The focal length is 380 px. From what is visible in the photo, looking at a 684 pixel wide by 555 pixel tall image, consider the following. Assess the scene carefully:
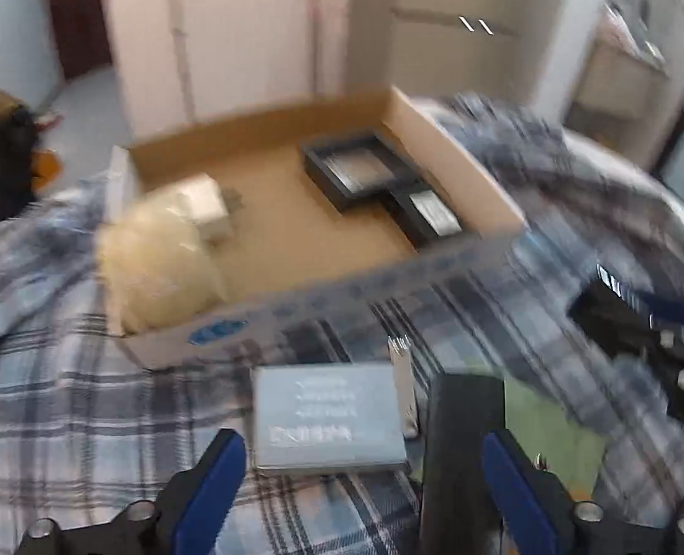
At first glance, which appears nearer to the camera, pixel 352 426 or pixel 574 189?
pixel 352 426

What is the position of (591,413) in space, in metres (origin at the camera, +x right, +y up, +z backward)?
(0.146, -0.075, -0.177)

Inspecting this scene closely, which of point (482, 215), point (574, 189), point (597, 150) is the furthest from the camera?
point (597, 150)

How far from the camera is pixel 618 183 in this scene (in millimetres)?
261

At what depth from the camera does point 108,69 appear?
2.996 metres

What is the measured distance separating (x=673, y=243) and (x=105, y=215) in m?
0.487

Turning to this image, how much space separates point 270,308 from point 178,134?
0.609 ft

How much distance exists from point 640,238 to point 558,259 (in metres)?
0.101

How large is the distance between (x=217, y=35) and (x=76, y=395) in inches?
60.38

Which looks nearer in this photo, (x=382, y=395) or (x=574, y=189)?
(x=382, y=395)

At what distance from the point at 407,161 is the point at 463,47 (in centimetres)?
118.4

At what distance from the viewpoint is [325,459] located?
14.3 centimetres

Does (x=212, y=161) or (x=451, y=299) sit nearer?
(x=451, y=299)

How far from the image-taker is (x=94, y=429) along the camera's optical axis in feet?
0.526

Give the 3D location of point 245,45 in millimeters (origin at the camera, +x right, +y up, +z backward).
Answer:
(-401, 960, -1320)

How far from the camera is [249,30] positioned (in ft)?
4.183

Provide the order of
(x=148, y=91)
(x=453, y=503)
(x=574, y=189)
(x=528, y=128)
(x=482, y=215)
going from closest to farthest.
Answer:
(x=453, y=503) < (x=482, y=215) < (x=574, y=189) < (x=528, y=128) < (x=148, y=91)

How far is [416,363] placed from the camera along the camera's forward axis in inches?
7.80

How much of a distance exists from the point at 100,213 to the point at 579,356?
1.207 ft

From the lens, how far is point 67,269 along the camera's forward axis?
22.9 centimetres

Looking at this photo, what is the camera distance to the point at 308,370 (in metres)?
0.169

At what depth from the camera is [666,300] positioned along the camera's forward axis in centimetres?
14.6

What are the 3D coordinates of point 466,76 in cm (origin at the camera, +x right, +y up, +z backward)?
(44.4, 76.9, -123.2)
